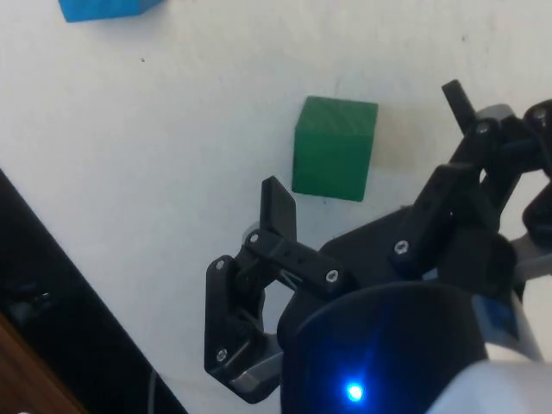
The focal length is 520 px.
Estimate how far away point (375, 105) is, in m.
0.35
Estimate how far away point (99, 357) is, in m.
0.66
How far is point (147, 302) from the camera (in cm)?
52.2
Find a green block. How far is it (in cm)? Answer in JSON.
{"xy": [334, 149], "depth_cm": 32.6}
